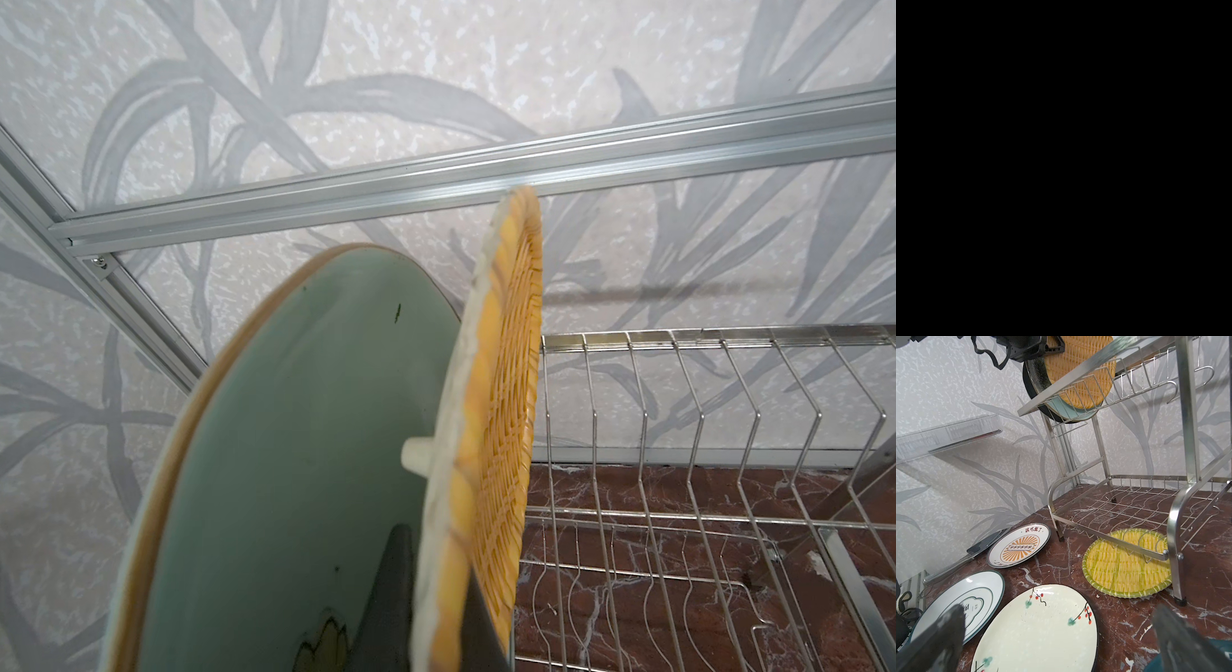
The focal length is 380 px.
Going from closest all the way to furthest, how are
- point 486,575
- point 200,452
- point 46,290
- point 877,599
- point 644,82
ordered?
point 200,452
point 486,575
point 644,82
point 46,290
point 877,599

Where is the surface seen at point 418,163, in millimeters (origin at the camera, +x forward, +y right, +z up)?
(290, -23, 124)

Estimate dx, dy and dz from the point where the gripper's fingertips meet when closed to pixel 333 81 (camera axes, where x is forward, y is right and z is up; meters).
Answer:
(0.178, -0.080, 0.225)

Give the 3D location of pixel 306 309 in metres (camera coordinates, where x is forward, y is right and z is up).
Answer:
(0.089, -0.034, 0.006)

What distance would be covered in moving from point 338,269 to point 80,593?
0.53 meters

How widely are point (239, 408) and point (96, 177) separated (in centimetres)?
41.7

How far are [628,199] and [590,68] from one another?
0.10 metres

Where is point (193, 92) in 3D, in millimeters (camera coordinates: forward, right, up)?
(283, -198, 176)

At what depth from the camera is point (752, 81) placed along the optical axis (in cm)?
25.5

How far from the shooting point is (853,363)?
409mm

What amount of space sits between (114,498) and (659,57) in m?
0.65

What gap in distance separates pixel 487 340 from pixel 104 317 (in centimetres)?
52.1

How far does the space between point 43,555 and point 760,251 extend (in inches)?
28.20

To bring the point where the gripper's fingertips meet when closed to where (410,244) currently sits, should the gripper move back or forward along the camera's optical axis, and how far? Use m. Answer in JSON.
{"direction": "forward", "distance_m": 0.264}

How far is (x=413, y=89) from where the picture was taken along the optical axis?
0.27 metres

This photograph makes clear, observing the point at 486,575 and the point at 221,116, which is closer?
the point at 486,575

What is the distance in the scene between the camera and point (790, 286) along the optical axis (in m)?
0.36

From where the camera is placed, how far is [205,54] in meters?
0.27

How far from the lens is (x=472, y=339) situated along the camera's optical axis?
0.07m

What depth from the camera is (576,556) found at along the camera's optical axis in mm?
444

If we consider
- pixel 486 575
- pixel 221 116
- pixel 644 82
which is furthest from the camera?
pixel 221 116

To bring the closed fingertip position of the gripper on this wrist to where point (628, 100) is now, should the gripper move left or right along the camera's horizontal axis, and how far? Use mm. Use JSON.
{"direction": "right", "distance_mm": 129}

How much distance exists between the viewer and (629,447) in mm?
534

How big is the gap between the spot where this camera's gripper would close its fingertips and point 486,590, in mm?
68

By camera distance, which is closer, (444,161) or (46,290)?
(444,161)

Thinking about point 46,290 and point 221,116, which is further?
point 46,290

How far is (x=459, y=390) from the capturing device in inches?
2.76
